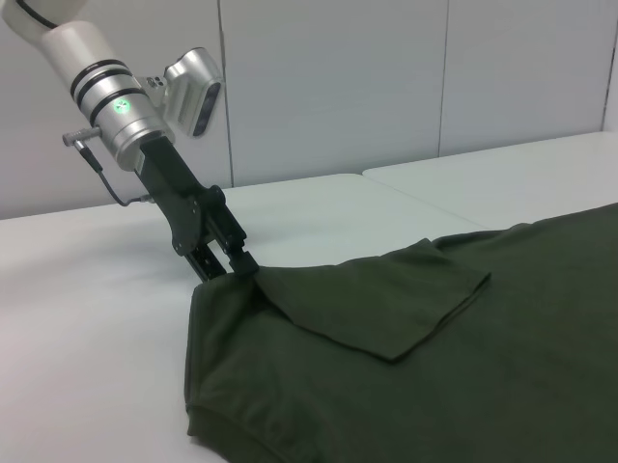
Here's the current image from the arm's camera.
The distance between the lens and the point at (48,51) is 22 inches.
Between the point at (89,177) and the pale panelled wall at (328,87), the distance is 16 inches.
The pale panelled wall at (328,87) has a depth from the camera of 38 inches.
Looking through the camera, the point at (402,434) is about 14 inches away.
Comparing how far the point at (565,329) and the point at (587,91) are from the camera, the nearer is the point at (565,329).
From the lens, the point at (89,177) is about 34 inches away.
